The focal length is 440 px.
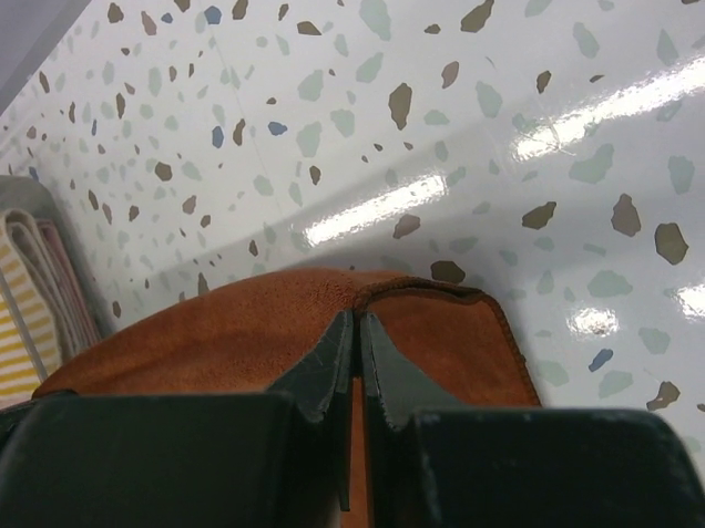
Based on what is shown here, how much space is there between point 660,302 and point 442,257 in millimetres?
113

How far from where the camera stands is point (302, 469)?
1.69 inches

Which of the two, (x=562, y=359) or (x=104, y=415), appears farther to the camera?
(x=562, y=359)

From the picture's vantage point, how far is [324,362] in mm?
97

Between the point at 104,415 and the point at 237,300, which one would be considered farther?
the point at 237,300

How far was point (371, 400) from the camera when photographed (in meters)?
0.076

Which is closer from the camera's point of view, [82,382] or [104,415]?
[104,415]

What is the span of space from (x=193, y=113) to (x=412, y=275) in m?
0.208

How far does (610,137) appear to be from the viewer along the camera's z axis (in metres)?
0.205

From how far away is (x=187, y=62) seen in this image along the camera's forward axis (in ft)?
1.064

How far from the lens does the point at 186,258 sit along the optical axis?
0.377m

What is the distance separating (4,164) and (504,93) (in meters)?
0.541

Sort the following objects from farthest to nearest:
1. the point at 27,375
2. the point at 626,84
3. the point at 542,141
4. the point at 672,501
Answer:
the point at 27,375
the point at 542,141
the point at 626,84
the point at 672,501

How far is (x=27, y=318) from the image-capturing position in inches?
17.06

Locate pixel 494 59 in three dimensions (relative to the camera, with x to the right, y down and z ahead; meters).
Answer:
(0.073, -0.105, 0.222)

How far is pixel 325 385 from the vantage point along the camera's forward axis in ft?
0.275

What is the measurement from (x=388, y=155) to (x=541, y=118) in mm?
87

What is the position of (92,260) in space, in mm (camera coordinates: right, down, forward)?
(-268, -3, 451)

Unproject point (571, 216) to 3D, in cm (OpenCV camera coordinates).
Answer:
(11.3, -2.4, 22.1)

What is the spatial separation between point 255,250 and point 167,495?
31.3cm

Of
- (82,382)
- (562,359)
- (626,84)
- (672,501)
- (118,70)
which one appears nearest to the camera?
(672,501)

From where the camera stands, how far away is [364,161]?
0.272 meters
